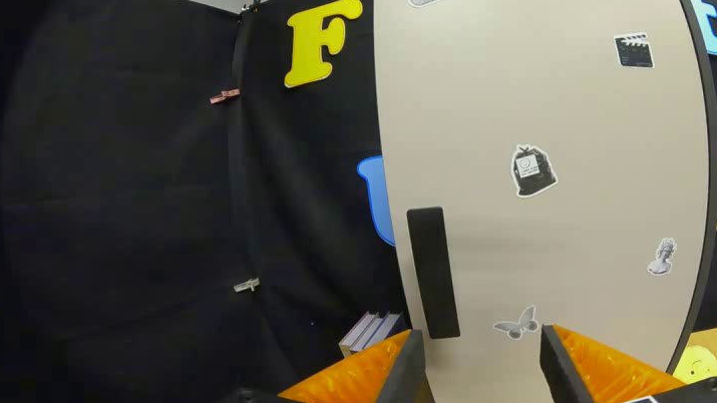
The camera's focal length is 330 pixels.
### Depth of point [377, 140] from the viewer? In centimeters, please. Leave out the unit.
87.2

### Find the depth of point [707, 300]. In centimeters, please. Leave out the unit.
53.3

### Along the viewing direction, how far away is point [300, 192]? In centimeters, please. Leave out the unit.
99.3

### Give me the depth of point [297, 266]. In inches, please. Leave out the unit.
41.2

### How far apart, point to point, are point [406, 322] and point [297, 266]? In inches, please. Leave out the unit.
19.0

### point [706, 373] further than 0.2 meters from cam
Yes.

